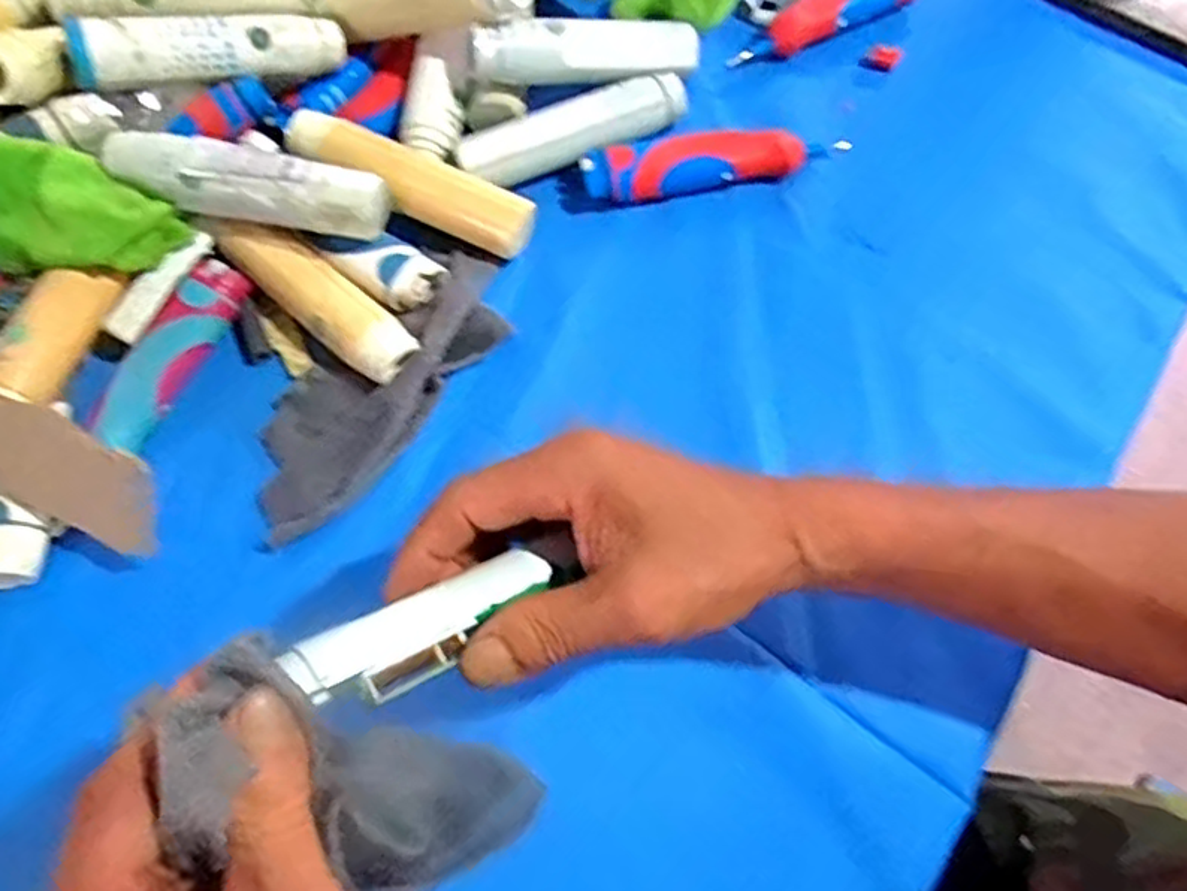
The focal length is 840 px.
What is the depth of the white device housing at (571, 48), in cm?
49.2
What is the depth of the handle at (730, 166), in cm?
48.5
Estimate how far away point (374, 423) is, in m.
0.431
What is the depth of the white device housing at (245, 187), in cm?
44.7
